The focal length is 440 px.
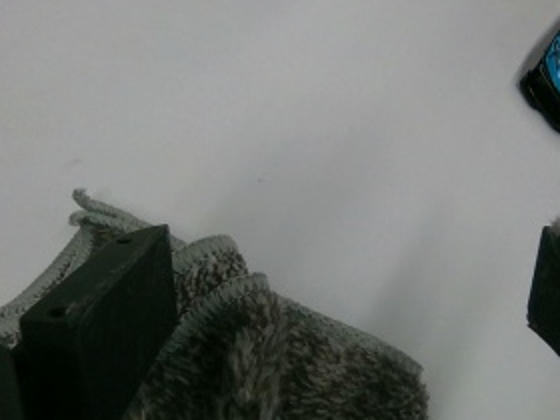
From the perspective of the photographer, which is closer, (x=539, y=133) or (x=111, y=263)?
(x=111, y=263)

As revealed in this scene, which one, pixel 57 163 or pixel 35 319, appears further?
pixel 57 163

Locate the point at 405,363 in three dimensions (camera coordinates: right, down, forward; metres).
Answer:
(0.040, 0.049, 0.135)

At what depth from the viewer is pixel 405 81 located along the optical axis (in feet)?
0.707

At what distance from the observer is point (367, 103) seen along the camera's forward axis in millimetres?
210

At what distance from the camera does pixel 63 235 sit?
0.603 ft

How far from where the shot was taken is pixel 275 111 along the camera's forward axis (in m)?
0.209

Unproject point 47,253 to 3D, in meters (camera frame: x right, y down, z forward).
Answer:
(-0.093, 0.017, 0.181)

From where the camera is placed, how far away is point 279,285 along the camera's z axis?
0.172 metres

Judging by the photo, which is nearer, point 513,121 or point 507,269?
point 507,269

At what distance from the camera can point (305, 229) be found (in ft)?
0.597

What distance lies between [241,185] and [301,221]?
0.102ft

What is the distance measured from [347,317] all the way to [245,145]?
0.294 feet

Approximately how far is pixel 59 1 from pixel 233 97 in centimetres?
11.6

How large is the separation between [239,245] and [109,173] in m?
0.067

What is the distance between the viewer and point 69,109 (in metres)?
0.212

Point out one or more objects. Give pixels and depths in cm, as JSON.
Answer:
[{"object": "grey fuzzy cloth", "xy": [291, 389], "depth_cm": 12.9}]

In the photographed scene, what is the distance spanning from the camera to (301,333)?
13.3 cm
